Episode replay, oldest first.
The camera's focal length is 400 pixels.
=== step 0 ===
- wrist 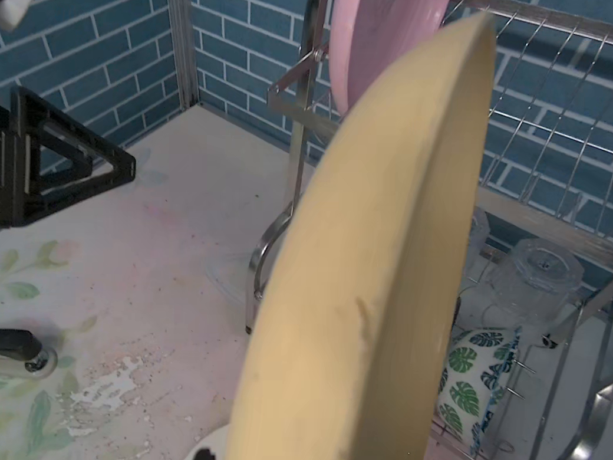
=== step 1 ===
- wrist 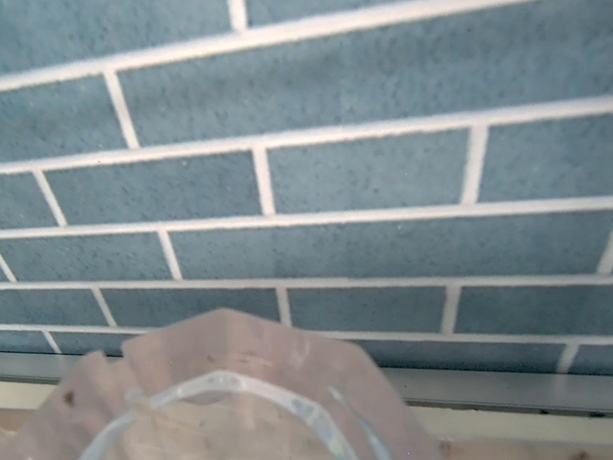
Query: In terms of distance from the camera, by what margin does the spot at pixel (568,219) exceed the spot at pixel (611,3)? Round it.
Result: 0.05 m
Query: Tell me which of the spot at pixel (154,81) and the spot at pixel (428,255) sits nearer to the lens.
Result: The spot at pixel (154,81)
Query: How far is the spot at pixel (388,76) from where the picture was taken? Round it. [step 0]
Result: 0.09 m
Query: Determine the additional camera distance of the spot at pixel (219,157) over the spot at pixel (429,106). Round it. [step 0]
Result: 0.67 m
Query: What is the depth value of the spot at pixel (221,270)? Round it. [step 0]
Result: 0.58 m
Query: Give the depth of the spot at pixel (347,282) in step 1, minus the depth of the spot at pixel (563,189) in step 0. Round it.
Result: -0.36 m
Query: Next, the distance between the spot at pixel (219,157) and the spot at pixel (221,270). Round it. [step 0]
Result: 0.25 m
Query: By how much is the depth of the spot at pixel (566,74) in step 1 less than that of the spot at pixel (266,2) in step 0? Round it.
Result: 0.50 m
